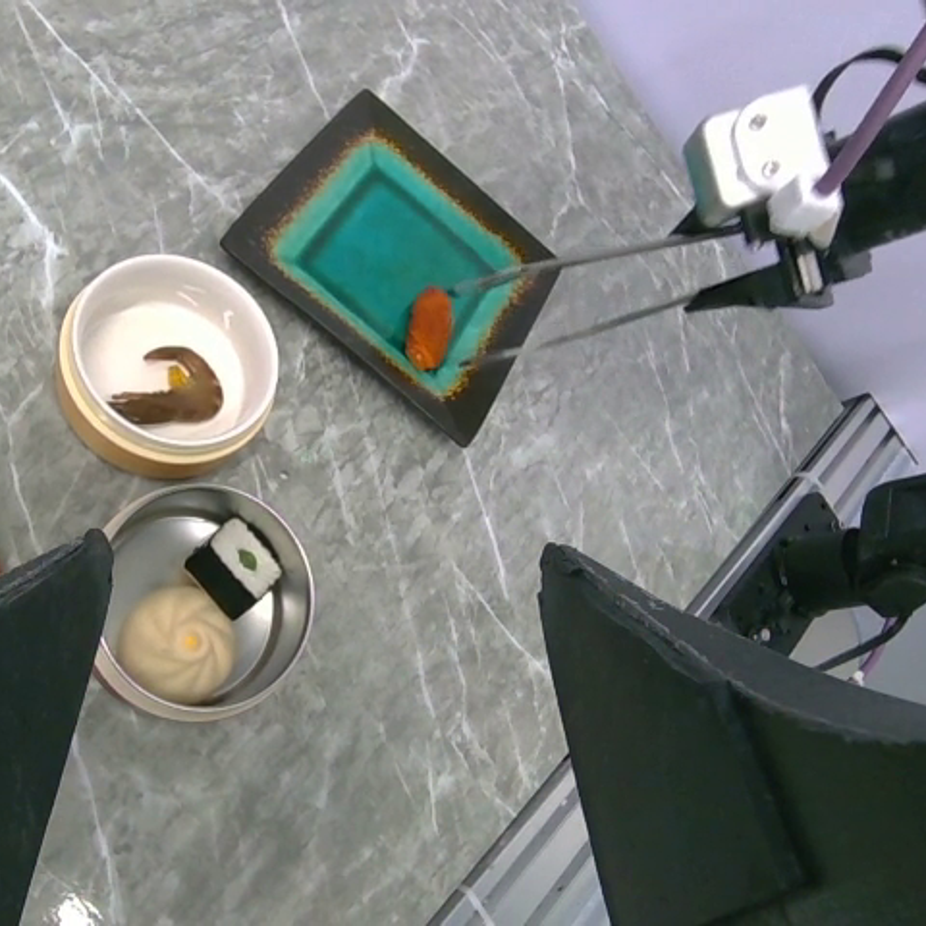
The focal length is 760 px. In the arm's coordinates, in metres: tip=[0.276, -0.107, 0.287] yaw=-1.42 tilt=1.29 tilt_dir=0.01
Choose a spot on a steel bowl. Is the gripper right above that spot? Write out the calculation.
Steel bowl: pixel (159, 529)
Where the gripper would land: (124, 672)
Error right in the image: about 0.015 m
Error up in the image: about 0.078 m
Image right, in the arm's axes = (cos(yaw), sin(yaw)) = (cos(-1.42), sin(-1.42)) = (0.150, -0.989)
Image up, in the arm's axes = (-sin(yaw), cos(yaw)) = (0.989, 0.150)
Move = error right * image right + error up * image up = 0.015 * (0.150, -0.989) + 0.078 * (0.989, 0.150) = (0.079, -0.003) m
New position = tip + move = (0.276, -0.107) + (0.079, -0.003) = (0.355, -0.110) m
Distance to move = sqrt(0.079^2 + (-0.003)^2) = 0.079 m
Lined up (within 0.02 m)? 0.079 >= 0.02, so no
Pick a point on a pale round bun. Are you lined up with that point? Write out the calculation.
Pale round bun: pixel (176, 641)
Where the gripper would land: (124, 672)
Error right in the image: about 0.024 m
Error up in the image: about 0.017 m
Image right, in the arm's axes = (cos(yaw), sin(yaw)) = (cos(-1.42), sin(-1.42)) = (0.150, -0.989)
Image up, in the arm's axes = (-sin(yaw), cos(yaw)) = (0.989, 0.150)
Move = error right * image right + error up * image up = 0.024 * (0.150, -0.989) + 0.017 * (0.989, 0.150) = (0.020, -0.021) m
New position = tip + move = (0.276, -0.107) + (0.020, -0.021) = (0.296, -0.128) m
Distance to move = sqrt(0.020^2 + (-0.021)^2) = 0.029 m
Lined up (within 0.02 m)? 0.029 >= 0.02, so no
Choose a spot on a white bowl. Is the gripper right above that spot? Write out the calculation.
White bowl: pixel (155, 299)
Where the gripper would land: (124, 672)
Error right in the image: about -0.004 m
Error up in the image: about 0.205 m
Image right, in the arm's axes = (cos(yaw), sin(yaw)) = (cos(-1.42), sin(-1.42)) = (0.150, -0.989)
Image up, in the arm's axes = (-sin(yaw), cos(yaw)) = (0.989, 0.150)
Move = error right * image right + error up * image up = -0.004 * (0.150, -0.989) + 0.205 * (0.989, 0.150) = (0.202, 0.035) m
New position = tip + move = (0.276, -0.107) + (0.202, 0.035) = (0.478, -0.072) m
Distance to move = sqrt(0.202^2 + 0.035^2) = 0.205 m
Lined up (within 0.02 m)? 0.205 >= 0.02, so no
